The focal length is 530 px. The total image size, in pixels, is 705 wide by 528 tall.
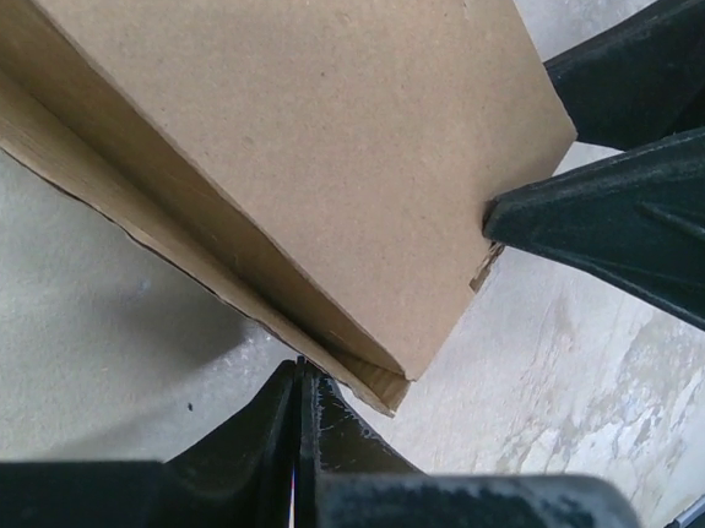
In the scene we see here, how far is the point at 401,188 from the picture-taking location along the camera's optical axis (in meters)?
0.12

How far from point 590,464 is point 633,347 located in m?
0.07

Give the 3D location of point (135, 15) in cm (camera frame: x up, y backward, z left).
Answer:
(4.0, -8.5, 3.5)

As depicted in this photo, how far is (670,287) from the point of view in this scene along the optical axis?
13.9 cm

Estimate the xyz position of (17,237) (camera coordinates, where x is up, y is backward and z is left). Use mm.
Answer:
(6, -122, 80)

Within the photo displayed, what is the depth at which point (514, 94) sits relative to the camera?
0.470ft

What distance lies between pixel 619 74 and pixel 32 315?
0.18 meters

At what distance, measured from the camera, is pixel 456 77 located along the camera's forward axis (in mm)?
130

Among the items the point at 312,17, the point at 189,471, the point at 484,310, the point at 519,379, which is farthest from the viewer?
the point at 519,379

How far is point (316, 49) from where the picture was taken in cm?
10.6

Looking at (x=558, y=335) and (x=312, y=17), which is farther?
(x=558, y=335)

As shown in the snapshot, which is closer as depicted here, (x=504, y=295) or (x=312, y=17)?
(x=312, y=17)

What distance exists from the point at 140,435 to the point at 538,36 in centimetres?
21.6

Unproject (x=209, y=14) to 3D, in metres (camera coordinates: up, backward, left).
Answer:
(0.044, -0.092, 0.025)

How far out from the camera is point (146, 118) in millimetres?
88

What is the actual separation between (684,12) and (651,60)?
1.4cm

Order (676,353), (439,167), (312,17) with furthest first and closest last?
(676,353) > (439,167) > (312,17)

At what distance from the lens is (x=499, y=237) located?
0.14 m

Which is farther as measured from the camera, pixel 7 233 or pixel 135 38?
pixel 7 233

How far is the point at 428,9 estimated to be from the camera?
122mm

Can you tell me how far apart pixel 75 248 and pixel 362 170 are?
0.07 m

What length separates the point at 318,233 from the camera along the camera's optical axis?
0.11 metres

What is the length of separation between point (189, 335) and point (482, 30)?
114 mm
